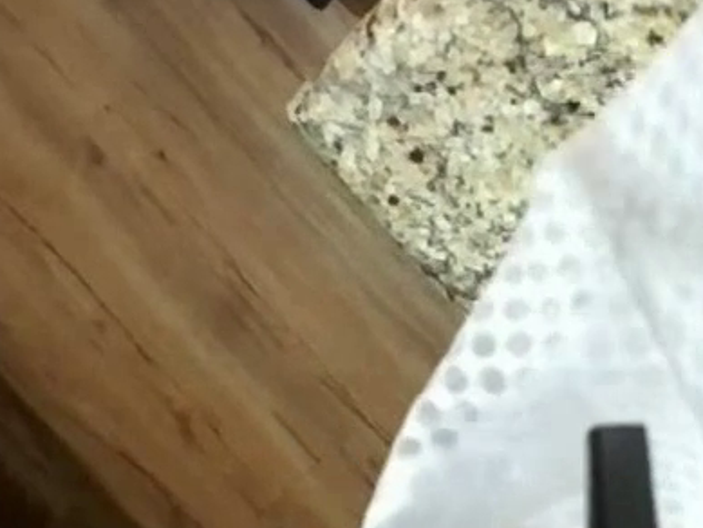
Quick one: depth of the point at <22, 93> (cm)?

165.7 cm

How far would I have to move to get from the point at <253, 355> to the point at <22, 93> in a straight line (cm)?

40.0 cm

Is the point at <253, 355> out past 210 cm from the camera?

No

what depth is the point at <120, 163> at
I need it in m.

1.623 m

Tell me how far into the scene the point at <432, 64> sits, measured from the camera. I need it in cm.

57.1 cm

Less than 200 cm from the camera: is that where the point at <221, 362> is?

Yes

